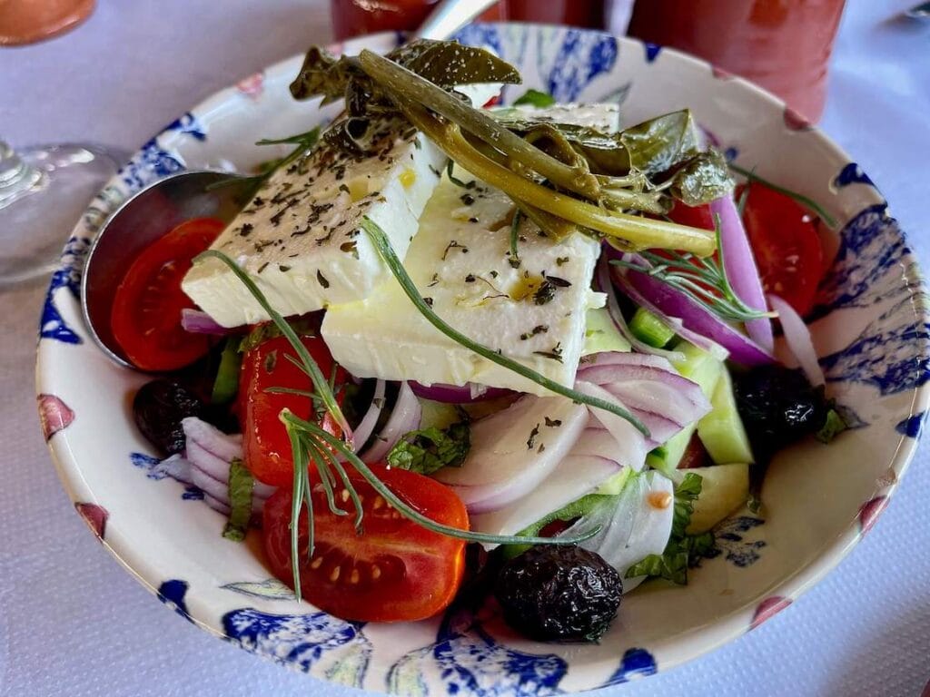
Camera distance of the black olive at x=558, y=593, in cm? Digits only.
23.7
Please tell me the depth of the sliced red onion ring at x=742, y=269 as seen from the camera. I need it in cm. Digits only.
30.1
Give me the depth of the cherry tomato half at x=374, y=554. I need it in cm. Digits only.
25.0
